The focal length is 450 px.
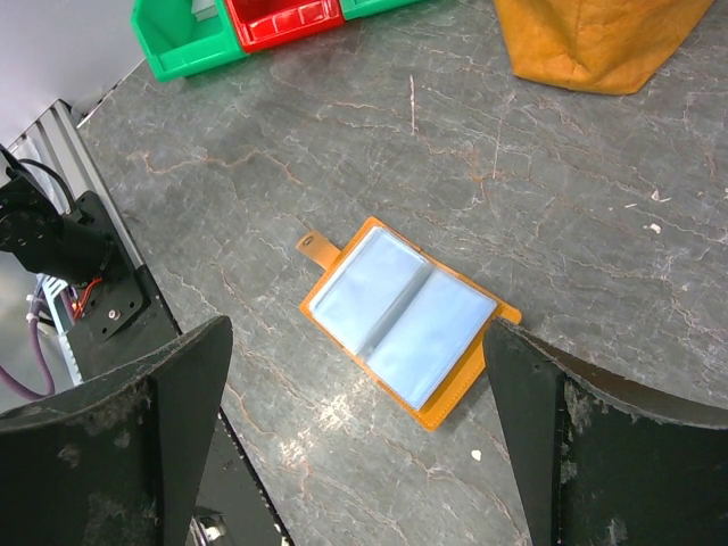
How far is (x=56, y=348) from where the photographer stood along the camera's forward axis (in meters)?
0.485

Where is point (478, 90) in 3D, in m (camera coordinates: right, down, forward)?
(0.105, -0.166, 0.399)

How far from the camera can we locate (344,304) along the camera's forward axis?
1.201 ft

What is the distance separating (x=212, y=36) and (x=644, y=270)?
0.481 m

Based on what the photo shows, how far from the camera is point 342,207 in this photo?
411mm

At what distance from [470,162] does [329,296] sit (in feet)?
0.543

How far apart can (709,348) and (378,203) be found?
0.263 meters

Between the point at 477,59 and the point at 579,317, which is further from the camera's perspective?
the point at 477,59

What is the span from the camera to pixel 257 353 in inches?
15.58

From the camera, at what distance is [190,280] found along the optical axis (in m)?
0.450

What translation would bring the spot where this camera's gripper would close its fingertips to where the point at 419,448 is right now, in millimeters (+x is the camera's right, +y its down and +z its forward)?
(44, 109, 173)

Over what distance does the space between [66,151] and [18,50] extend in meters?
0.140

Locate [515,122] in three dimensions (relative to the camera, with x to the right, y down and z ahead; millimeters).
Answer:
(131, -129, 376)

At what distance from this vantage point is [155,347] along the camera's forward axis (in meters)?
0.435

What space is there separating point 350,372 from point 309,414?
0.157 ft

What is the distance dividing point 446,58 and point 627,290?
0.267 meters

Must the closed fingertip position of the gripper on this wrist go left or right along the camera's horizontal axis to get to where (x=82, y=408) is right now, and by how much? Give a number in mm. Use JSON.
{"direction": "left", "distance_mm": 47}

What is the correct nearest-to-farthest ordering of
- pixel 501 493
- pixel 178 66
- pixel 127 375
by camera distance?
pixel 127 375 < pixel 501 493 < pixel 178 66

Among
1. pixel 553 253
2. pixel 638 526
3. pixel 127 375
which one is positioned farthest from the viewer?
pixel 553 253

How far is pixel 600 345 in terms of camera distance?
0.992 feet

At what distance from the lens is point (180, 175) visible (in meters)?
0.503

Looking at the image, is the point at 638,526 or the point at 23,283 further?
the point at 23,283

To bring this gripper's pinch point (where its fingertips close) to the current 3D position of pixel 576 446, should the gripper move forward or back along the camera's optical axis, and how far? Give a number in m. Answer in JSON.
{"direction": "back", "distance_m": 0.062}

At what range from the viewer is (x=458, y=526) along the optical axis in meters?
0.298

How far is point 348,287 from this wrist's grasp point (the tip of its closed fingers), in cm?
22.1

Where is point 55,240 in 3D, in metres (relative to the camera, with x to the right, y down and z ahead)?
(-0.291, -0.032, 0.419)

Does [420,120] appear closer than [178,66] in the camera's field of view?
Yes
